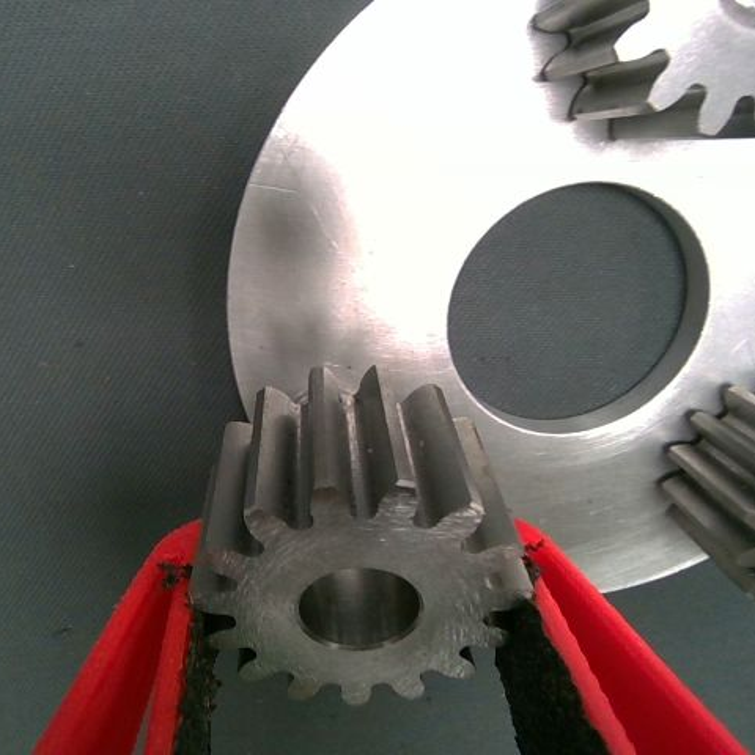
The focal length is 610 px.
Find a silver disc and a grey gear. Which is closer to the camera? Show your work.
Silver disc: pixel (422, 129), depth ≈ 10.5 cm
Grey gear: pixel (359, 554), depth ≈ 7.1 cm
Depths: 7.1 < 10.5
Closer to the camera: grey gear
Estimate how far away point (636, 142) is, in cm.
10.6
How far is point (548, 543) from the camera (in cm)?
7.9
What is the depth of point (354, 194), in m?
0.11
